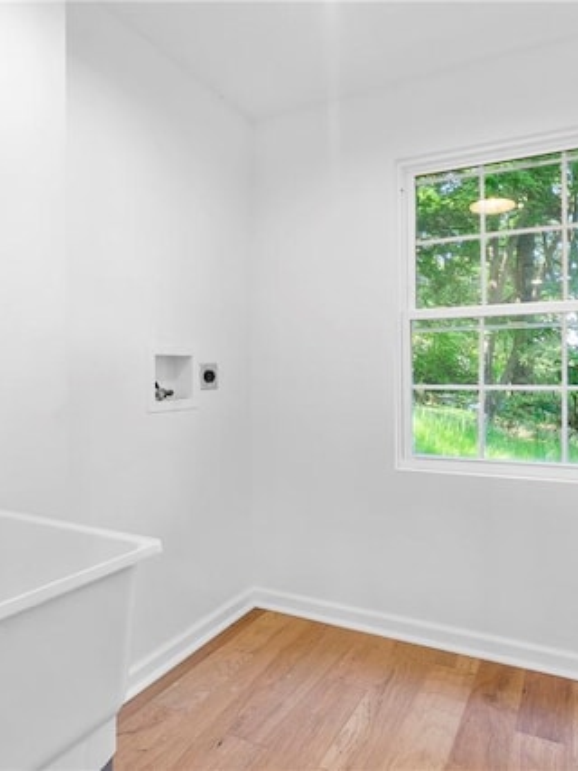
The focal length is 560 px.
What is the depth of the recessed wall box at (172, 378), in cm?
235.4
